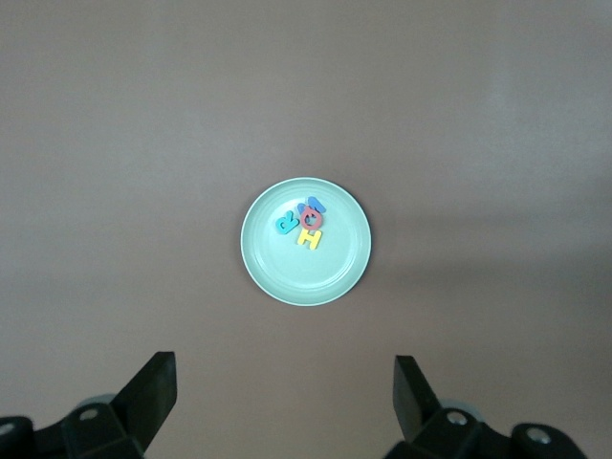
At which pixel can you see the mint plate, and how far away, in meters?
(336, 268), 0.591 meters

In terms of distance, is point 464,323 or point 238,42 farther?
point 464,323

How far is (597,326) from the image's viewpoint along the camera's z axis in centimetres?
59.2

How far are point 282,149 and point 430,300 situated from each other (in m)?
0.338

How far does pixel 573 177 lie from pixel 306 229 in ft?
1.372

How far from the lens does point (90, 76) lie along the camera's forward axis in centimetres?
57.6

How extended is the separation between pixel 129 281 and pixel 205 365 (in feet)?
0.624

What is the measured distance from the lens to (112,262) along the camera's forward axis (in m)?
0.612

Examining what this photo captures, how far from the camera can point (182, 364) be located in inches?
24.80

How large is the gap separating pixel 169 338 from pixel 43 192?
0.316 metres

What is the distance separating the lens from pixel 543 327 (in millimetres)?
596

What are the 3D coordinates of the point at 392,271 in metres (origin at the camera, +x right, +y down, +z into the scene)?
(0.134, 0.060, 0.594)

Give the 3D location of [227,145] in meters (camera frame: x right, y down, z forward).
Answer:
(-0.128, -0.138, 0.580)

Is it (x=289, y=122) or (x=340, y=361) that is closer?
(x=289, y=122)

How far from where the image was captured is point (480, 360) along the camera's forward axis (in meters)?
0.607

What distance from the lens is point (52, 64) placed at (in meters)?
0.577

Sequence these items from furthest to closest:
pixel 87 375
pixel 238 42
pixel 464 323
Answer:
1. pixel 87 375
2. pixel 464 323
3. pixel 238 42

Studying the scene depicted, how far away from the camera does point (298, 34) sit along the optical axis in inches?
21.88
